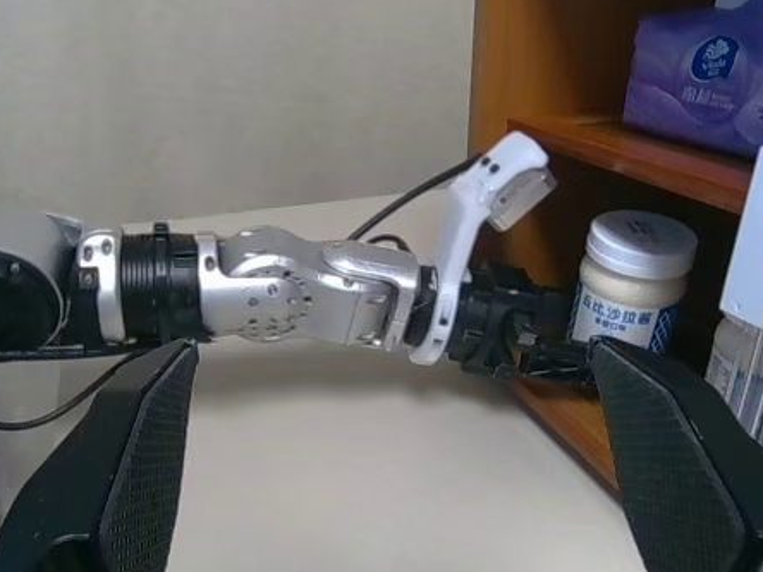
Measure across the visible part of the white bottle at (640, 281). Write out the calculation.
Actual span: about 4.8 cm
Edge pixels: (582, 270), (684, 291)
Apparent span = sqrt((684 - 582)^2 + (291 - 270)^2) = 104 px
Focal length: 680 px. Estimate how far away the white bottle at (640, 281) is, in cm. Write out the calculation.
Distance = focal length * actual span / apparent span = 680 * 4.8 / 104 = 31.4 cm
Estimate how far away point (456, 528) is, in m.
0.322
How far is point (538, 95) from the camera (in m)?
0.374
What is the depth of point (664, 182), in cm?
28.3
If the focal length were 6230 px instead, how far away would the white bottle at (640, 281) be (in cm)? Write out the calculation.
Distance = focal length * actual span / apparent span = 6230 * 4.8 / 104 = 287.5 cm
